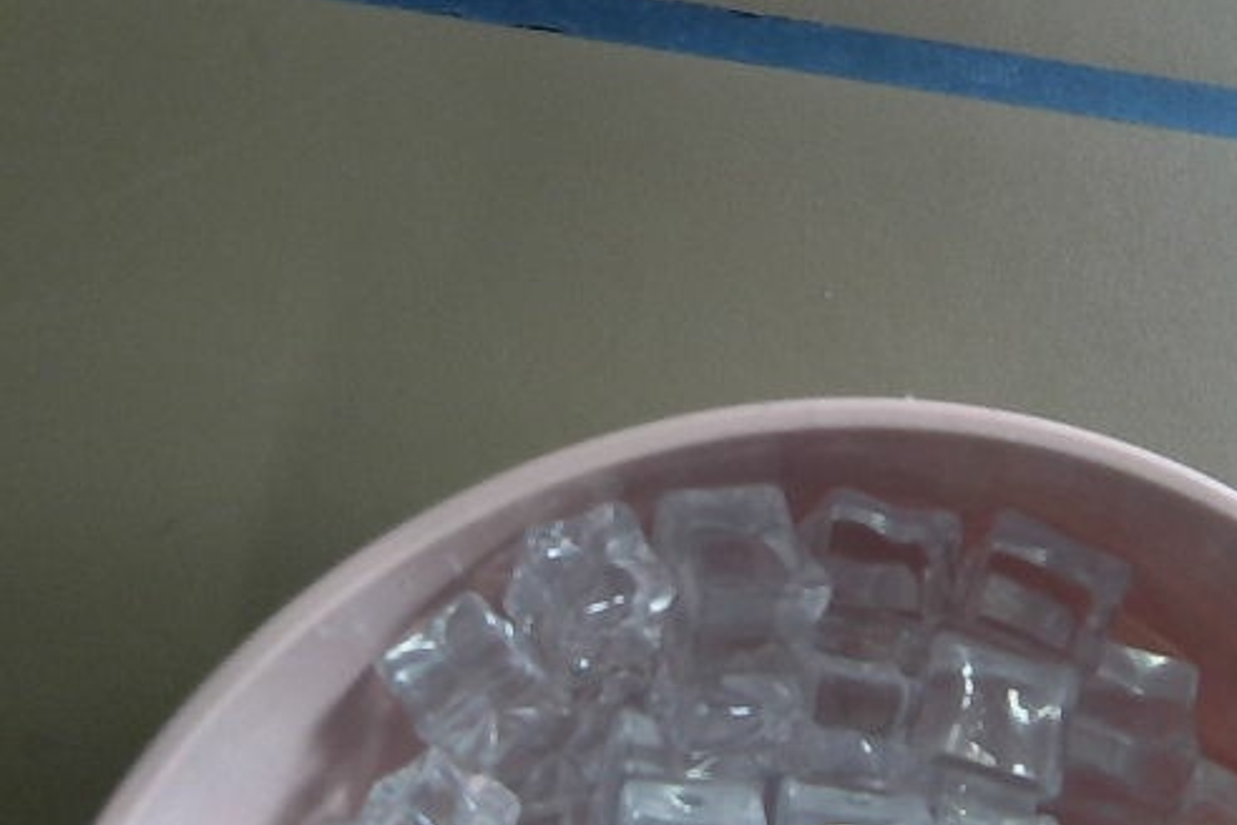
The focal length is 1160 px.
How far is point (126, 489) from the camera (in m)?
0.226
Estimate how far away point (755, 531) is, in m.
0.181
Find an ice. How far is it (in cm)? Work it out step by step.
Position in the image: (1034, 589)
Opposite edges: (969, 558), (1113, 619)
Size in pixels = √((1113 - 969)² + (619 - 558)²) = 156 px
Actual size ≈ 2.6 cm
Distance = focal length × actual size / size in pixels = 1160 × 2.6 / 156 = 19.3 cm
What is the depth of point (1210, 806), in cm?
19.1
